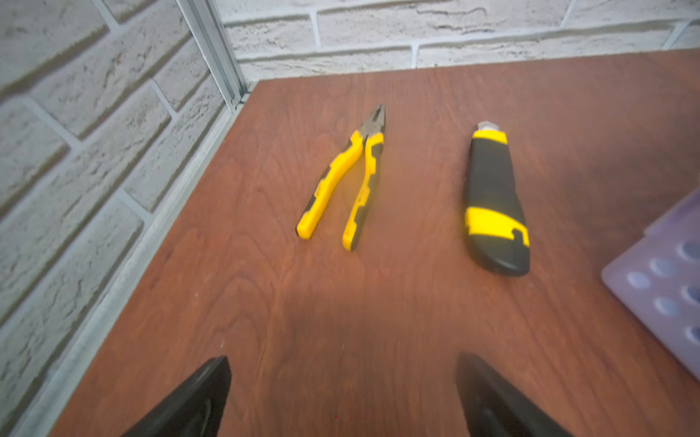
Is the black-and-yellow utility knife at <492, 196> in the direction the gripper goes when it moves left in the camera image? Format: JSON
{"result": "no"}

Which direction, left or right in the image, do you nudge the black-and-yellow utility knife at <492, 196> to move it farther from the yellow-handled pliers at <326, 188>? Format: JSON
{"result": "right"}

